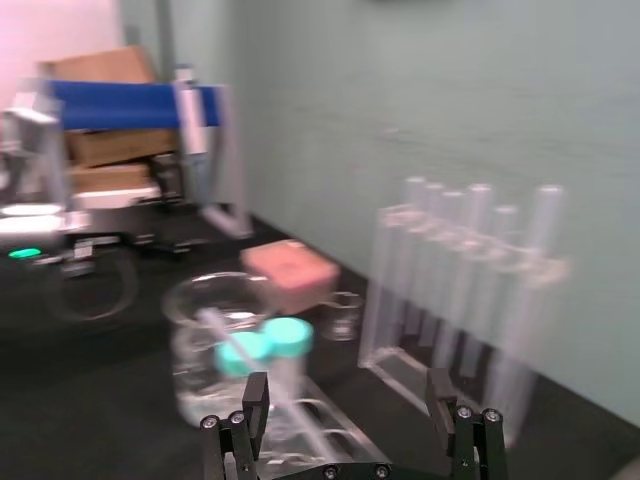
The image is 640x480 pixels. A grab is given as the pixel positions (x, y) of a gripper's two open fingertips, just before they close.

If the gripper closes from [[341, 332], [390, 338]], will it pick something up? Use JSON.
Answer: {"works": false, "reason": "finger_hits_object"}

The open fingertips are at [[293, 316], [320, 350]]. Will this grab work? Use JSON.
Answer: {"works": false, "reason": "misses"}

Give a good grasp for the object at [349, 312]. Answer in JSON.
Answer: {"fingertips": [[318, 318], [364, 323]]}

